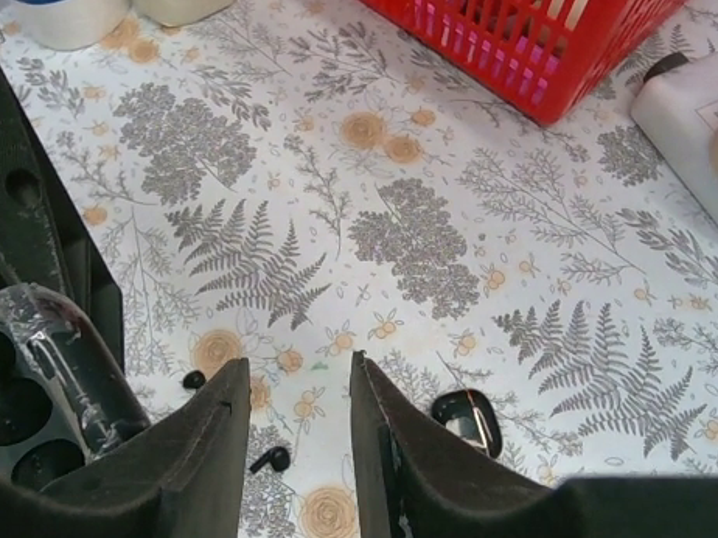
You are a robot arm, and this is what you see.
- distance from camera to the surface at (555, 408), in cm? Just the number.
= 45.1
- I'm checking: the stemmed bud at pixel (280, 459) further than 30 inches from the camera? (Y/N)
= N.
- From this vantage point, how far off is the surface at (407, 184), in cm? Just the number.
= 53.1
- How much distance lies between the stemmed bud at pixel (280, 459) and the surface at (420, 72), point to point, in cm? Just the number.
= 37.1
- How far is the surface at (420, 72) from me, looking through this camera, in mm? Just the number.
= 582
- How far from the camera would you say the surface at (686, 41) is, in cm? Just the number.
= 59.4
